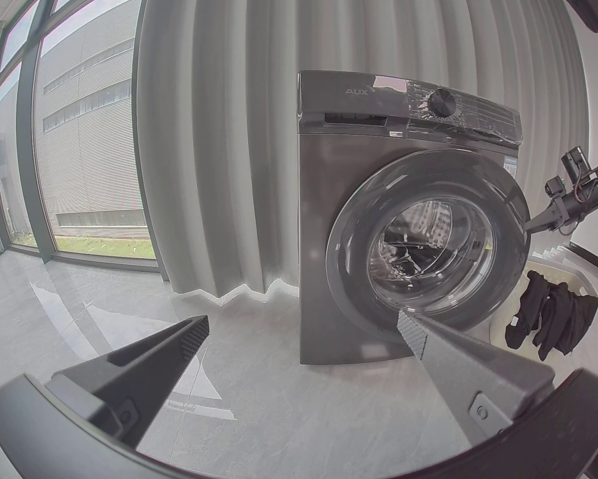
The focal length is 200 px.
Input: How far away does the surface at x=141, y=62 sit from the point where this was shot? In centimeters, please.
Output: It's about 48.9cm away.
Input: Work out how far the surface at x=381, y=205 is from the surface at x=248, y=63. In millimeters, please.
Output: The distance is about 684mm.
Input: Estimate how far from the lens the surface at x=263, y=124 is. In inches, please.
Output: About 27.5in from the camera.
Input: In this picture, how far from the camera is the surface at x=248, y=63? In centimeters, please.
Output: Roughly 55.2cm from the viewpoint.
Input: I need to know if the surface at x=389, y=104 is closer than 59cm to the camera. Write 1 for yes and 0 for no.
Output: 1
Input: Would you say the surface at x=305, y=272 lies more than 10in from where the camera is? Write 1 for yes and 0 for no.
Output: 1
